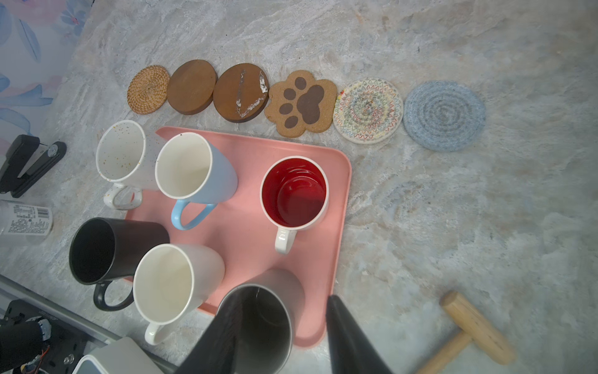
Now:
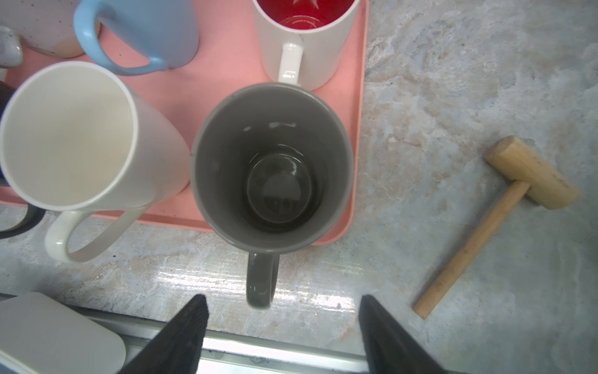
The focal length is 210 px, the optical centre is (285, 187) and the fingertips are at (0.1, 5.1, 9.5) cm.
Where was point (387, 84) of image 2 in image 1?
[365, 228]
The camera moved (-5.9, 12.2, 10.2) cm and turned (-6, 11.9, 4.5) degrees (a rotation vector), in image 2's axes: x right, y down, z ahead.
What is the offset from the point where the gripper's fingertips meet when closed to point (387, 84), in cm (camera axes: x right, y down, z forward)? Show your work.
In image 1: (365, 228)
Lens distortion: small, but non-square pixels can throw off triangulation
Depth by eye ≈ 23.2 cm
Right of the camera ≈ 11.3 cm
Down from the camera ≈ -10.6 cm
From the fingertips = (right, down, depth) − fingertips = (11.3, -10.6, 23.2) − (0.1, 5.1, 9.5) = (11.2, -15.7, 13.7) cm
Between the fingers? no
